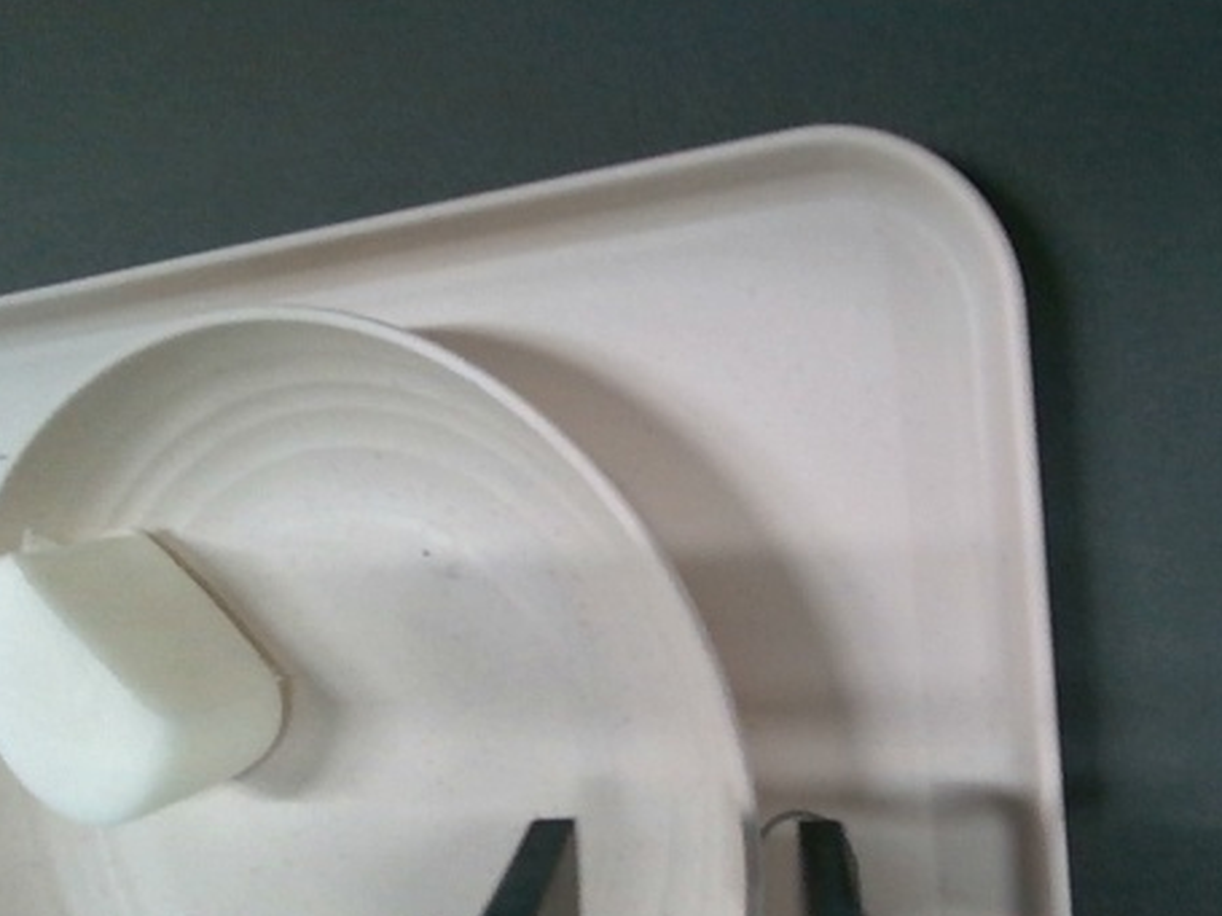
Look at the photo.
Input: Where along the depth axis is the plate at (457, 659), counting from the camera? (Unit: inches) Answer in a sentence.
Output: It's about 8.4in away.
Input: Do you know how wide the bun at (119, 683) is? (Unit: inches) Tell me briefly.
Output: Close to 2.3in.
Input: Length of the straight line joining the plate at (457, 659) and the bun at (119, 683)? (Unit: inches) Tell me briefly.
Output: About 2.4in apart.
